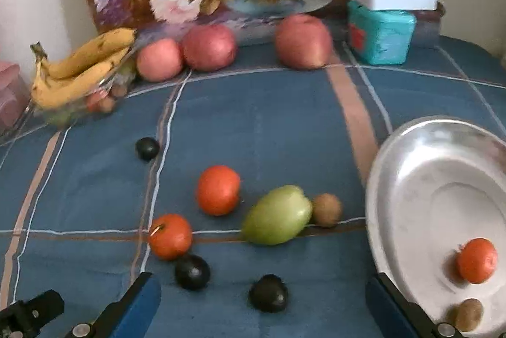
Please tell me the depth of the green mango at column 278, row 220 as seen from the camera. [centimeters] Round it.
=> Roughly 18 cm.
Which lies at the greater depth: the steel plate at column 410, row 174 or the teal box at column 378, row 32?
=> I'd go with the teal box.
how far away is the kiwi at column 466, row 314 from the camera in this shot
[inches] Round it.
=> Estimated at 5 in.
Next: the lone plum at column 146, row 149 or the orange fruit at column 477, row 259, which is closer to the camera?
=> Going with the orange fruit.
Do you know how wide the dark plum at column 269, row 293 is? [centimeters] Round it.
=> That'd be about 3 cm.
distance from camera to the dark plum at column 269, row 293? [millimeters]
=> 169 mm or so.
